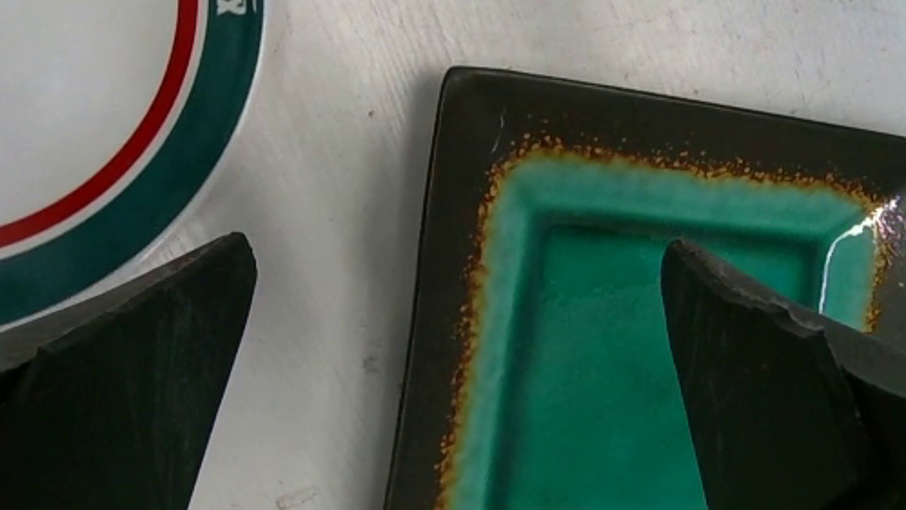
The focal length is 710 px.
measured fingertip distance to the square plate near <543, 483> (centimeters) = 14
